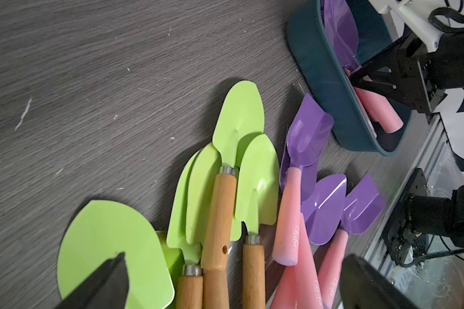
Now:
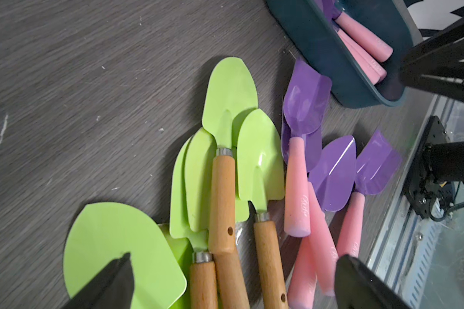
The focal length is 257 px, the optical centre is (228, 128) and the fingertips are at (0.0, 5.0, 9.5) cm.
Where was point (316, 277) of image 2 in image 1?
[296, 306]
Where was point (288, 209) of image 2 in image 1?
[279, 236]
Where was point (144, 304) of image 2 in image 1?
[131, 308]
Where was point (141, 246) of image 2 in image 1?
[137, 249]
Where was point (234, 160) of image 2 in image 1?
[236, 180]
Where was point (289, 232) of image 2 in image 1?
[277, 259]
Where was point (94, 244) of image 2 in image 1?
[92, 240]
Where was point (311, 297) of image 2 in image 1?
out of view
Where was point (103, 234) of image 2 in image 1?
[102, 232]
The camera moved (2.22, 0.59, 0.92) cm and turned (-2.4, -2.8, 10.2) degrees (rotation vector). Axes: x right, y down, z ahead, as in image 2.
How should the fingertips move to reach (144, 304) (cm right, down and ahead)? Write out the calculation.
In image 1: (131, 308)
Lens distortion: small
Without the rotation = (131, 308) rotated by (2.4, 2.8, -10.2) degrees = (178, 303)
Disparity in x = 178 - 144 = 34 px
Pixels from centre = 178 - 228 = -50 px
Depth = (focal length · move right - pixels from centre · move ahead) / disparity = (257 · 2.22 - (-50) · 0.92) / 34 = (570.54 - (-46)) / 34 = 616.54 / 34 = 18.1 cm
Right of the camera ≈ -6.0 cm
Down from the camera ≈ 11.6 cm
From the fingertips = (right, down, depth) - fingertips = (-6.0, 11.6, 18.1) - (0.0, 5.0, 9.5) = (-6.0, 6.6, 8.6) cm
Between the fingers? no
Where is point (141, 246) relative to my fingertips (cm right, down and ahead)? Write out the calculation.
In image 1: (137, 249)
Lens distortion: small
Without the rotation = (137, 249) rotated by (2.4, 2.8, -10.2) degrees = (173, 247)
Disparity in x = 173 - 141 = 32 px
Pixels from centre = 173 - 228 = -55 px
Depth = (focal length · move right - pixels from centre · move ahead) / disparity = (257 · 2.22 - (-55) · 0.92) / 32 = (570.54 - (-50.6)) / 32 = 621.14 / 32 = 19.4 cm
Right of the camera ≈ -6.6 cm
Down from the camera ≈ 8.3 cm
From the fingertips = (right, down, depth) - fingertips = (-6.6, 8.3, 19.4) - (0.0, 5.0, 9.5) = (-6.6, 3.3, 9.9) cm
Between the fingers? no
